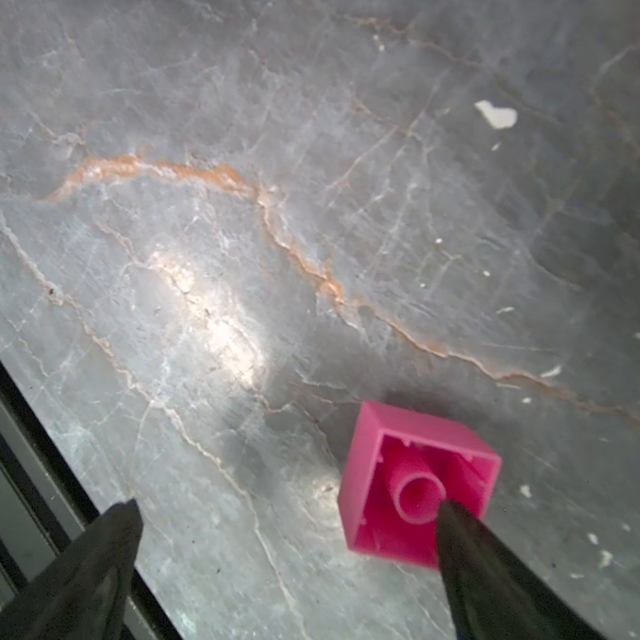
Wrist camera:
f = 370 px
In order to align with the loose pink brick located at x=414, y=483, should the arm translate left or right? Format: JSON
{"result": "right"}

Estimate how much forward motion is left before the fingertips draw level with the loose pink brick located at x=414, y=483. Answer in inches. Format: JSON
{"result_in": 0.3}

